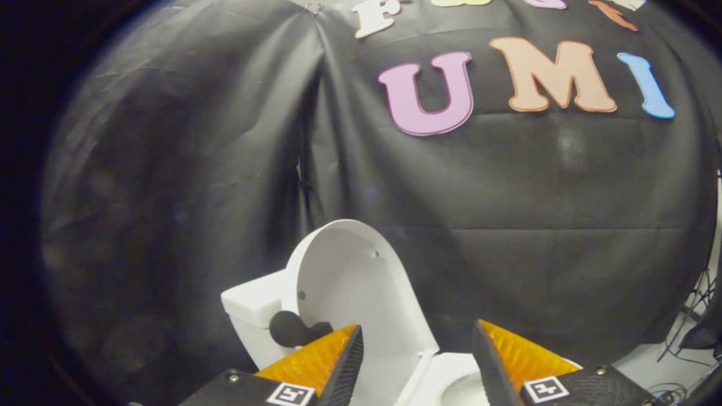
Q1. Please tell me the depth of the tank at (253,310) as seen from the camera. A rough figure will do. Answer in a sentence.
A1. The range from the camera to the tank at (253,310) is 0.25m.

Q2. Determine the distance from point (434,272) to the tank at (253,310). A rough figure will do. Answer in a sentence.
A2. Taking depth into account, point (434,272) and the tank at (253,310) are 0.63m apart.

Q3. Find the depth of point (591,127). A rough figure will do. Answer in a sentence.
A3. Point (591,127) appears at a camera distance of 0.46m.

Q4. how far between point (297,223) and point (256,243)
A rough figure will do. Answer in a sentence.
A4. Measured point to point, point (297,223) and point (256,243) are 0.16m apart.

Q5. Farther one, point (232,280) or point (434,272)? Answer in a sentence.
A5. When point (232,280) and point (434,272) are compared by camera distance, the farther is point (434,272).

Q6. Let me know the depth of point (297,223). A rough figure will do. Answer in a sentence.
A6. In this image, the depth of point (297,223) is roughly 0.76m.

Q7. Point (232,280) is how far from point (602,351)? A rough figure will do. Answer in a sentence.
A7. Between point (602,351) and point (232,280), the distance is 1.18m.

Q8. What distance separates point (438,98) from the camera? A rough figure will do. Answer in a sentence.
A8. In camera coordinates, point (438,98) has a depth of 0.73m.

